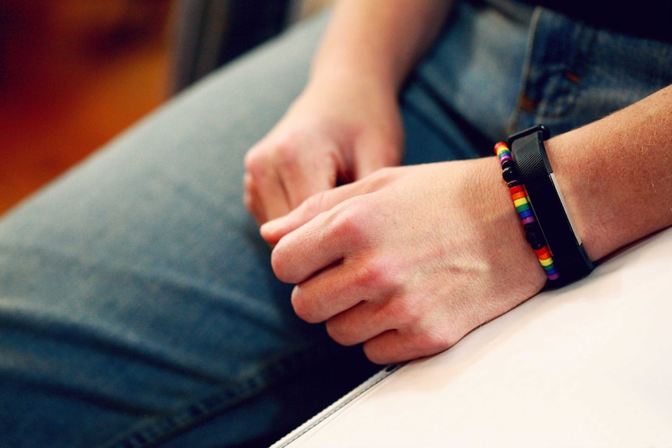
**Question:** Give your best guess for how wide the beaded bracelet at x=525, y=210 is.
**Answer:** 0.5 cm

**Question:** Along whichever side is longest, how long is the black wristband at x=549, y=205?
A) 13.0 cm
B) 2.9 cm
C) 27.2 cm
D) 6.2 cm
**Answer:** D) 6.2 cm

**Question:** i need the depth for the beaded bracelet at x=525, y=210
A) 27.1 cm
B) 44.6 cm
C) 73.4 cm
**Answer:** A) 27.1 cm

